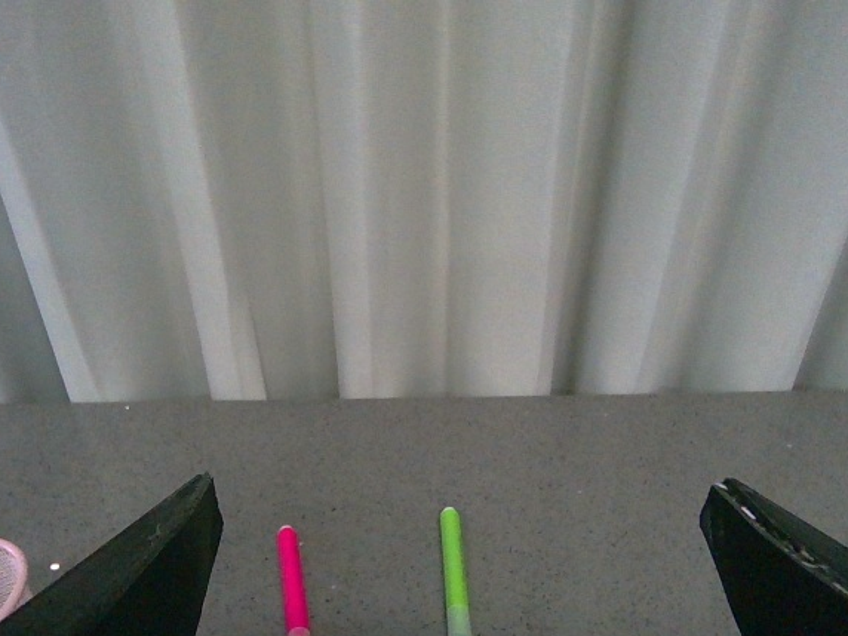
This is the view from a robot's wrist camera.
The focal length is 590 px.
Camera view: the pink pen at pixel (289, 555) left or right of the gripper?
Left

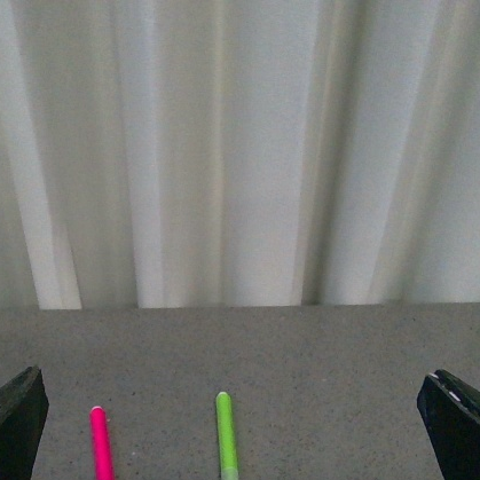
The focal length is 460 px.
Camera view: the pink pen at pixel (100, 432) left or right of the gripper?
Left

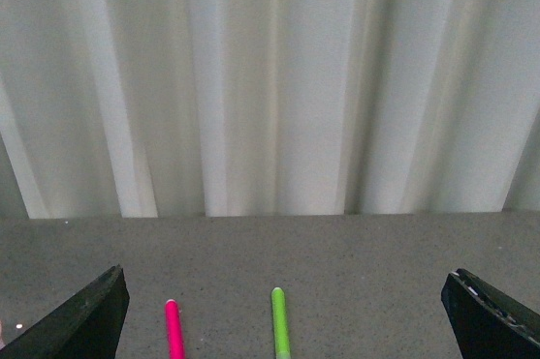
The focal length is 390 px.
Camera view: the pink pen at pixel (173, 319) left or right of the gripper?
Left

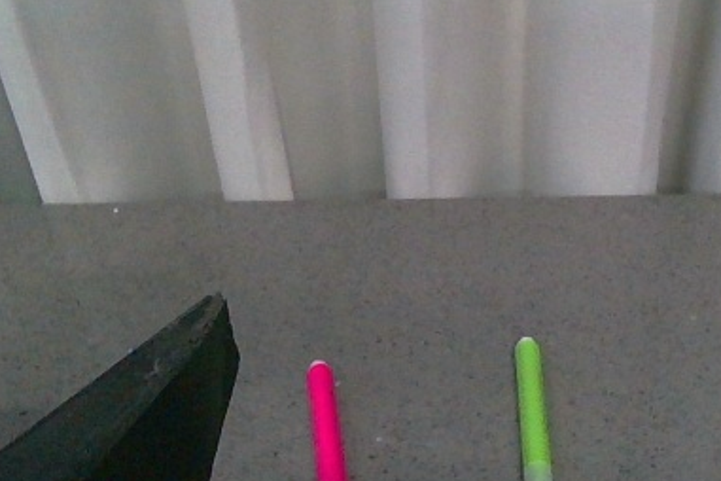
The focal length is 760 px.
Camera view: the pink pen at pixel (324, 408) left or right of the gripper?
Left

